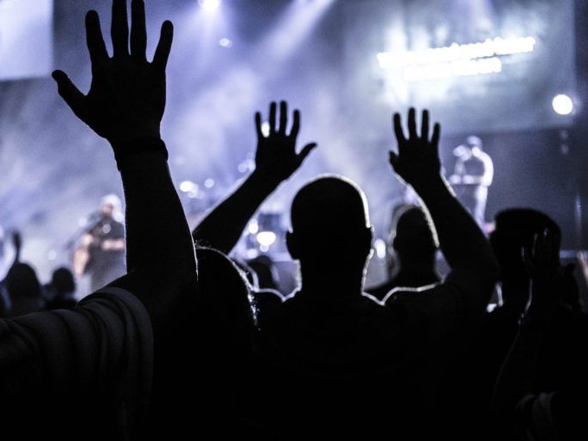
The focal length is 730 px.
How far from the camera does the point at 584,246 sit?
41.8 ft

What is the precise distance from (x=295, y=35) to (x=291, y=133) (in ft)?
44.2

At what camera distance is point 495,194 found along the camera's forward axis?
1472cm

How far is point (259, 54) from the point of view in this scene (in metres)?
15.6

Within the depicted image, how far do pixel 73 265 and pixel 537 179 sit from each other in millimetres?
8901

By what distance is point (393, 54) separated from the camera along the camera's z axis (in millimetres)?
14670

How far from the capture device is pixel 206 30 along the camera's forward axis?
15.1 metres

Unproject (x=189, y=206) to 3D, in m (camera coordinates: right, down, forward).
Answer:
(-2.13, -0.29, 14.87)

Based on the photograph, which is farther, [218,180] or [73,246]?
[218,180]

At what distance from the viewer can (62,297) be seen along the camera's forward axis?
4.42 meters

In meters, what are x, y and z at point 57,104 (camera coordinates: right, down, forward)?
(-4.58, -2.25, 14.02)

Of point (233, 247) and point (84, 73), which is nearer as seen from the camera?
point (233, 247)

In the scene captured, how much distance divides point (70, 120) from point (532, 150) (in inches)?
359

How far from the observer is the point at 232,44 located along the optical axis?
15671 millimetres

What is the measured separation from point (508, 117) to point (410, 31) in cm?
254

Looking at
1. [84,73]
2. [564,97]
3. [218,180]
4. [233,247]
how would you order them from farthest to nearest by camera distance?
[218,180] → [564,97] → [84,73] → [233,247]

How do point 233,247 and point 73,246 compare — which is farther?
point 73,246

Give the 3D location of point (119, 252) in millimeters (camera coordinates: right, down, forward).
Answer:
(-2542, 473, 10574)

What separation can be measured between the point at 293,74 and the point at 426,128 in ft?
44.1

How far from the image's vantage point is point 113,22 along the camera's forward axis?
3.79ft

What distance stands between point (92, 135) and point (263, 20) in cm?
432

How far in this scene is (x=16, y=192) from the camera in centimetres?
1468

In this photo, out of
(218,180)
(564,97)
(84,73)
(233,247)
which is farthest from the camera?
(218,180)
